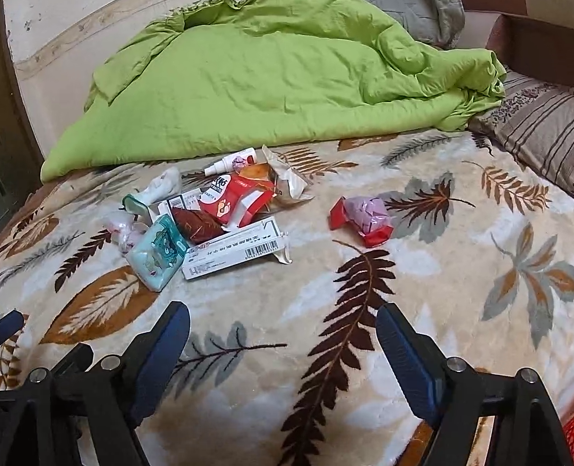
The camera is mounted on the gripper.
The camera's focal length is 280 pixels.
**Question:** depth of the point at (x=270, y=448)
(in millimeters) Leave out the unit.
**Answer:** 151

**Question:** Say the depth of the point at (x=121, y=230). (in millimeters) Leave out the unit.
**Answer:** 332

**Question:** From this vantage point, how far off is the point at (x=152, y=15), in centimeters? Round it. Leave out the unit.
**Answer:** 69

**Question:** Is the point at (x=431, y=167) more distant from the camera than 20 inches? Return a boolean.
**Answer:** False

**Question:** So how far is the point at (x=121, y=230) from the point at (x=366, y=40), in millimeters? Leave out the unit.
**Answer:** 706

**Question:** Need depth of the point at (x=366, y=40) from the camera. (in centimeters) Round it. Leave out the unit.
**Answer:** 59

